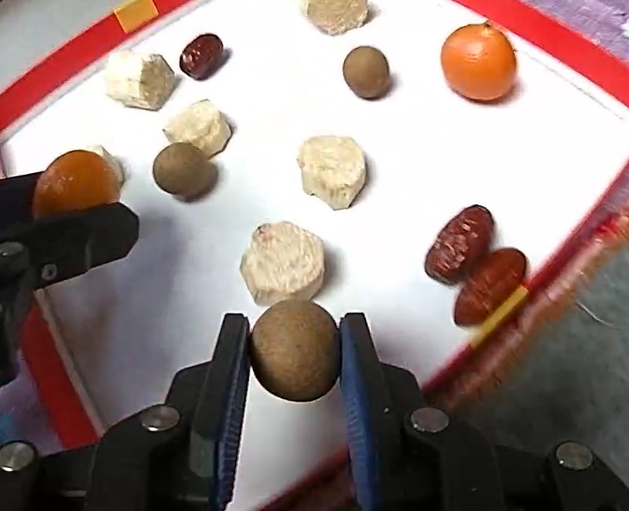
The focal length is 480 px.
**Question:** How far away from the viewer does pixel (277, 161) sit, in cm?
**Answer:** It's 19.8 cm away.

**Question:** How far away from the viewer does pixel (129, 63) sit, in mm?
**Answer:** I'd say 209 mm.

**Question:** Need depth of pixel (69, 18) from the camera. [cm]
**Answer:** Roughly 175.7 cm.

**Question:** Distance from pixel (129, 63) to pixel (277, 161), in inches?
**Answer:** I'd say 3.7 in.

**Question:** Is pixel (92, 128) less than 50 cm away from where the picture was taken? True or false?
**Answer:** true

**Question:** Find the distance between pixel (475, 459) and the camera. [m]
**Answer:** 0.067 m or so.

